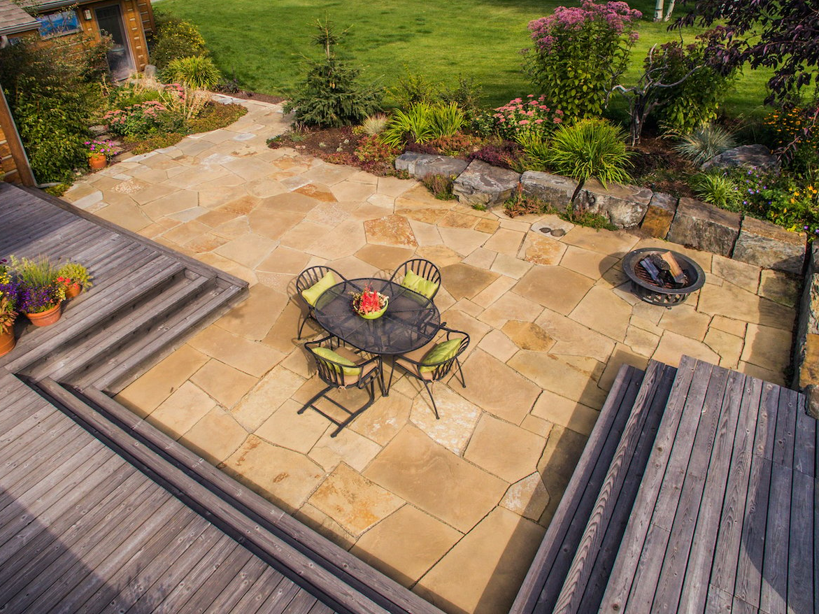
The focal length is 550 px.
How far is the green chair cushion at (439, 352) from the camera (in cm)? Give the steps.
Edge pixels: (420, 364), (463, 341)
True size ≈ 44.6 cm
Size in the image = √((463 − 420)² + (364 − 341)²) = 49 px
Depth = focal length × true size ÷ size in the image = 550 × 44.6 ÷ 49 = 500.6 cm
